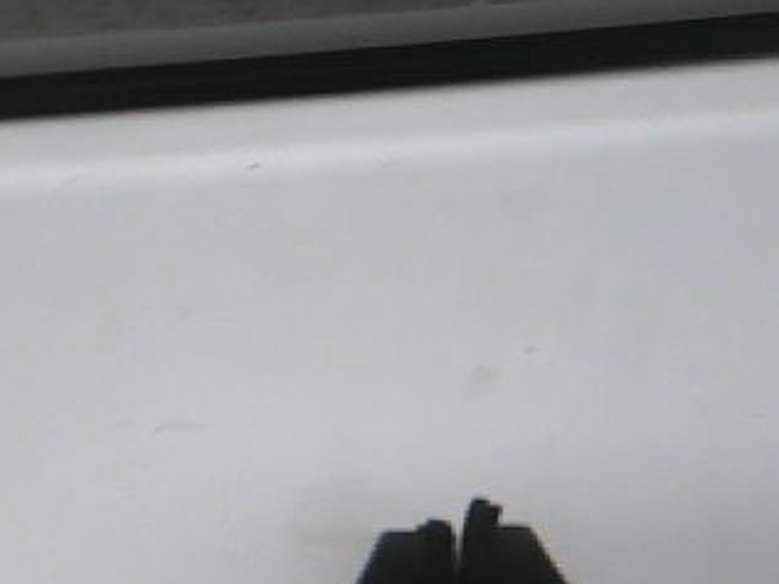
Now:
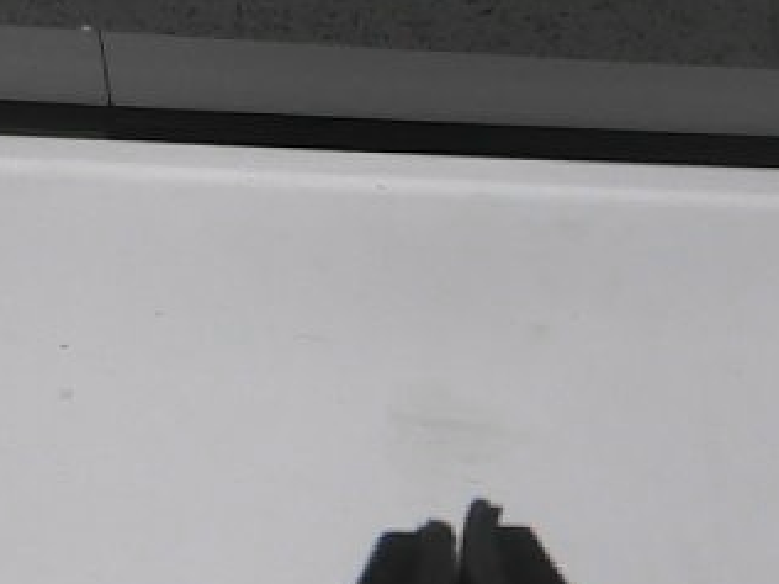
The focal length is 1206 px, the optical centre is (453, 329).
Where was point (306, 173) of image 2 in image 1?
[148, 160]
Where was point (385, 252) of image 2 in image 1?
[263, 280]
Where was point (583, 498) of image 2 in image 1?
out of view
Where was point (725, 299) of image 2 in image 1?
[731, 298]
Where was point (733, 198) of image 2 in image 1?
[747, 121]
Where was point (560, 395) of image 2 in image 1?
[504, 482]
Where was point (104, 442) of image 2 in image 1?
out of view
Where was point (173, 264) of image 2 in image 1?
out of view
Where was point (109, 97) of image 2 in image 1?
out of view
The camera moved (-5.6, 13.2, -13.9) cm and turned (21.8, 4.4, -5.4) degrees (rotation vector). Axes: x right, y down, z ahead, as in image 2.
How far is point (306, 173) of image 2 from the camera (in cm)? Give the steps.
Same point in image 1: (148, 160)
Lens distortion: small
Without the rotation = (148, 160) rotated by (-21.8, -4.4, 5.4) degrees = (37, 592)
Shift in y = 592 − 173 = 419 px
Pixels from centre = 592 − 329 = 263 px
Depth = (focal length × move down − pixels from centre × move ahead) ÷ shift = (1206 × 13.2 − 263 × (-13.9)) ÷ 419 = (15919.2 − (-3655.7)) ÷ 419 = 19574.9 ÷ 419 = 46.7 cm
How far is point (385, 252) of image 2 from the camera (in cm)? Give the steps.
Same point in image 1: (263, 280)
Lens distortion: small
Without the rotation = (263, 280) rotated by (-21.8, -4.4, 5.4) degrees = (135, 734)
Shift in y = 734 − 252 = 482 px
Pixels from centre = 734 − 329 = 405 px
Depth = (focal length × move down − pixels from centre × move ahead) ÷ shift = (1206 × 13.2 − 405 × (-13.9)) ÷ 482 = (15919.2 − (-5629.5)) ÷ 482 = 21548.7 ÷ 482 = 44.7 cm
